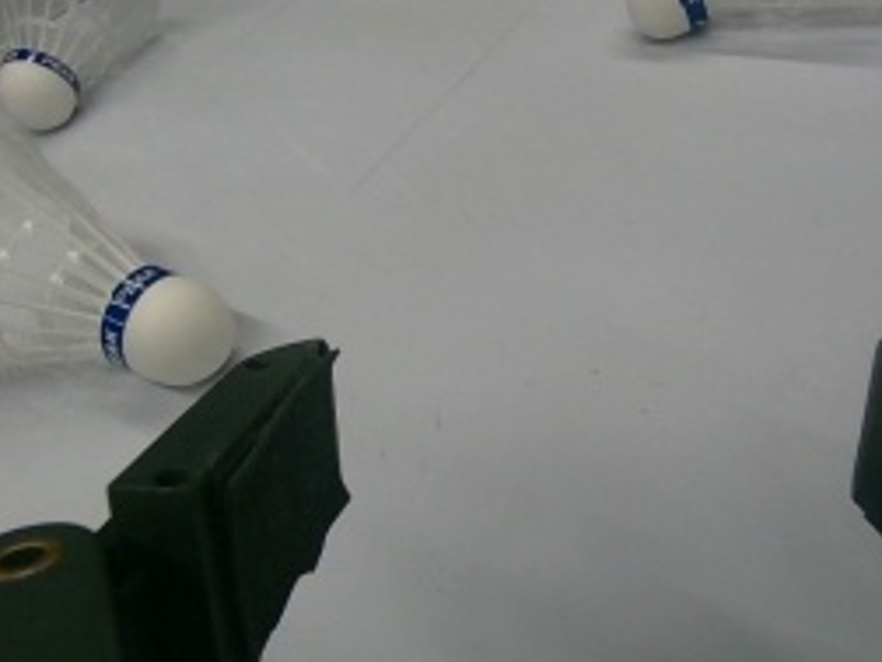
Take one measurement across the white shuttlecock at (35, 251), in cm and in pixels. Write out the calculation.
Physical span ≈ 5.1 cm
Opposite edges: (28, 367), (42, 161)
Span in pixels = sqrt((42 - 28)^2 + (367 - 161)^2) = 206 px
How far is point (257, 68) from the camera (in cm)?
29.2
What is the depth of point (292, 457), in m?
0.081
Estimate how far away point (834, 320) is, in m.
0.159
